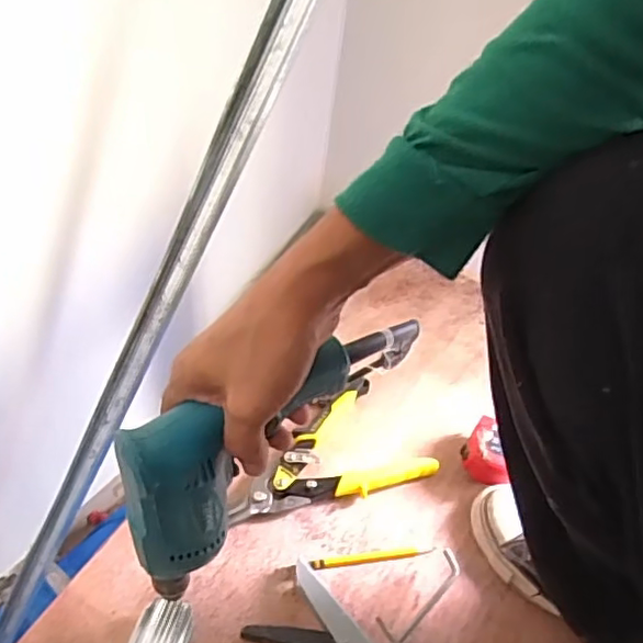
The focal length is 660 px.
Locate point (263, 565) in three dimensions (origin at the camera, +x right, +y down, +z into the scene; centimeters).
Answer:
(-5.7, 24.3, 62.0)

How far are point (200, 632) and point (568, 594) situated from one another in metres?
0.323

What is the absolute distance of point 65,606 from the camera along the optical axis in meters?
0.565

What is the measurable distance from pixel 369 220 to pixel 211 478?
18.9 cm

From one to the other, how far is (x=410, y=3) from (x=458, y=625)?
855 millimetres

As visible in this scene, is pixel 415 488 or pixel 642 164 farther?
pixel 415 488

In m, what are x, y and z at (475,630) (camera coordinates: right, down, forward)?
(0.151, 0.301, 0.609)

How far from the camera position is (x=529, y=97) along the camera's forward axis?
345 millimetres

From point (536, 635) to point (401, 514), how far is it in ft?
0.571

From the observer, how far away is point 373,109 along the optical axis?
120.9cm

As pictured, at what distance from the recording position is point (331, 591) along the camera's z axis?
61.2cm

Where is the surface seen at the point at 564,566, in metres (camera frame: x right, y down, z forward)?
(0.190, 0.194, 0.507)

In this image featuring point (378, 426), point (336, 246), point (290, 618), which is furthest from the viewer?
point (378, 426)

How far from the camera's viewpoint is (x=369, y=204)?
378 millimetres

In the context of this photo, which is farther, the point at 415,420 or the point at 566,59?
the point at 415,420

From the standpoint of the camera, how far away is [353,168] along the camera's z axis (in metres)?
1.288

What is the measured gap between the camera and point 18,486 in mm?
1105

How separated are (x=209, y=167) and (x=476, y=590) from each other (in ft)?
1.838

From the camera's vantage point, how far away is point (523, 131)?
351 mm

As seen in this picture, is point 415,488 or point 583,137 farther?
point 415,488

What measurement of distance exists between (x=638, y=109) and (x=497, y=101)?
63mm

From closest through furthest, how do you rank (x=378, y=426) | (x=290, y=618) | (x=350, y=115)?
(x=290, y=618) < (x=378, y=426) < (x=350, y=115)

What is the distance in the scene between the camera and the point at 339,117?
120.5cm
